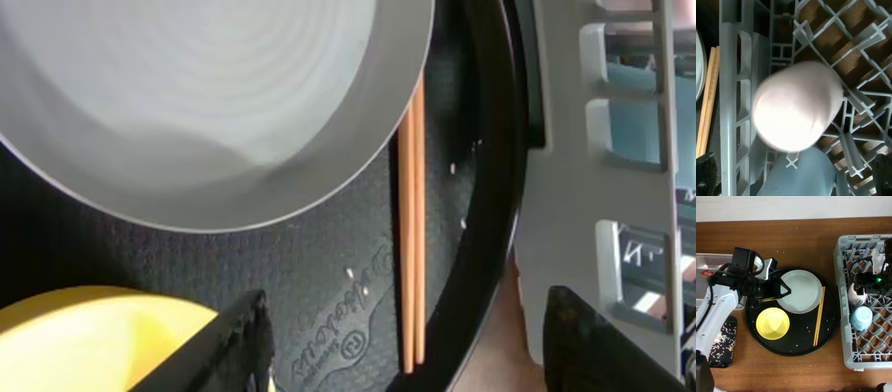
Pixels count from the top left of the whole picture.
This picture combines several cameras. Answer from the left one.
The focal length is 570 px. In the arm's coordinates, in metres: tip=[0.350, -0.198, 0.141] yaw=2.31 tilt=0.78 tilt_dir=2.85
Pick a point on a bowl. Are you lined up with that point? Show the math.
Bowl: at (44, 359)
Where the gripper would land if lowered vertically: (149, 179)
Gap right in the image ~ -0.036 m
Gap up in the image ~ -0.058 m
Image right, in the arm's axes = (cos(yaw), sin(yaw)) = (cos(2.31), sin(2.31)) = (-0.674, 0.739)
Image up, in the arm's axes = (-sin(yaw), cos(yaw)) = (-0.739, -0.674)
Move = gap right * image right + gap up * image up = -0.036 * (-0.674, 0.739) + (-0.058) * (-0.739, -0.674) = (0.067, 0.012) m
New position = tip + move = (0.350, -0.198) + (0.067, 0.012) = (0.417, -0.186) m
Distance to move = sqrt(0.067**2 + 0.012**2) = 0.068 m
Lined up (within 0.02 m)? 0.068 >= 0.02, so no
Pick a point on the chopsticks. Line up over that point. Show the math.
Chopsticks: at (411, 239)
Where the gripper would land if lowered vertically: (149, 179)
Gap right in the image ~ 0.128 m
Gap up in the image ~ -0.046 m
Image right, in the arm's axes = (cos(yaw), sin(yaw)) = (cos(2.31), sin(2.31)) = (-0.674, 0.739)
Image up, in the arm's axes = (-sin(yaw), cos(yaw)) = (-0.739, -0.674)
Move = gap right * image right + gap up * image up = 0.128 * (-0.674, 0.739) + (-0.046) * (-0.739, -0.674) = (-0.052, 0.126) m
New position = tip + move = (0.350, -0.198) + (-0.052, 0.126) = (0.298, -0.072) m
Distance to move = sqrt((-0.052)**2 + 0.126**2) = 0.136 m
Already lined up (within 0.02 m)? 0.136 >= 0.02, so no
